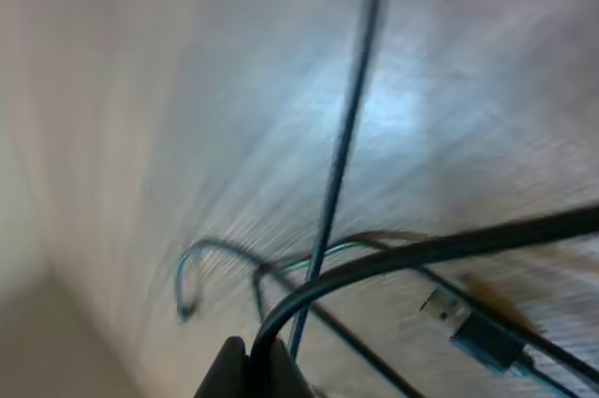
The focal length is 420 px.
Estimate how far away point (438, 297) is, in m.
0.15
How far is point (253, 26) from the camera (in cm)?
14.4
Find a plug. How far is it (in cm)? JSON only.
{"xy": [496, 350], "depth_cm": 12.9}
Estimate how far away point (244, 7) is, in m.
0.14
